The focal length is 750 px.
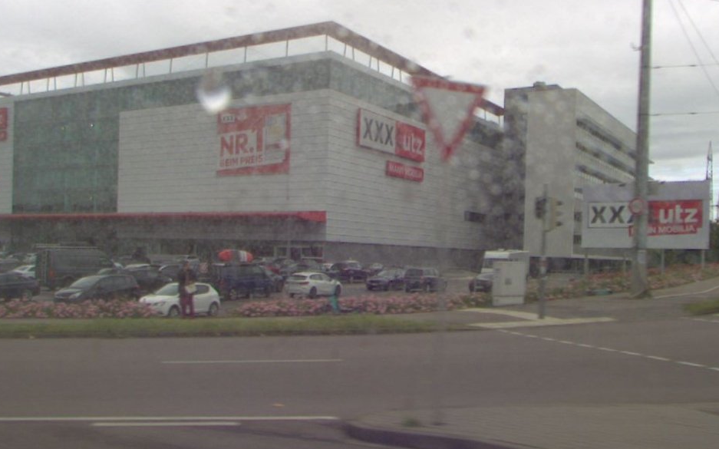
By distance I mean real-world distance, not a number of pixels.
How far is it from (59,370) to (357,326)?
7902mm

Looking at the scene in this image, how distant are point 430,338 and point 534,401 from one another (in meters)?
7.84

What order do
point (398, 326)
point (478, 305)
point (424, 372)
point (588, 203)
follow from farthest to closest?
point (588, 203) > point (478, 305) > point (398, 326) > point (424, 372)

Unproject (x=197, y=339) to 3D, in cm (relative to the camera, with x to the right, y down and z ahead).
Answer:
(-355, 242, 1635)

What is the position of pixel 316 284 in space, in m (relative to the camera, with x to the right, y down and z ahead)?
(-2.54, 3.42, 44.65)

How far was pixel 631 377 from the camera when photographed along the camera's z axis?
10446 millimetres

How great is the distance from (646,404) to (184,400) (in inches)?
205

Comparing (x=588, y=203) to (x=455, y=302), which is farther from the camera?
(x=588, y=203)

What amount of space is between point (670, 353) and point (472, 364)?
3.84 metres

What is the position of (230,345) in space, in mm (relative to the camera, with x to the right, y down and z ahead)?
(-2610, 2353, 15100)

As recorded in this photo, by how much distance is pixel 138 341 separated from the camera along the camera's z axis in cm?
1611

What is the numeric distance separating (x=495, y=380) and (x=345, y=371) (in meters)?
2.23

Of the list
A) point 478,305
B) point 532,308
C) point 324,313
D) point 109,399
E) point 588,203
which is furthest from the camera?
point 588,203

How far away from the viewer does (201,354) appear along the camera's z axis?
1343cm

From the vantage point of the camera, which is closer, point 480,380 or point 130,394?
point 130,394

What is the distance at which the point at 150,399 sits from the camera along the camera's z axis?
8.60 metres

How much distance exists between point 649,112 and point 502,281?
7.70 m

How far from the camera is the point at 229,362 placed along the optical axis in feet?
40.3

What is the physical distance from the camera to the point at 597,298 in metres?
26.6

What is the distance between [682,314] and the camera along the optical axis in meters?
21.7

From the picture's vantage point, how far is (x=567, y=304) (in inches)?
957

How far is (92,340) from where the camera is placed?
1632 cm

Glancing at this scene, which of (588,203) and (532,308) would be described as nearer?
(532,308)
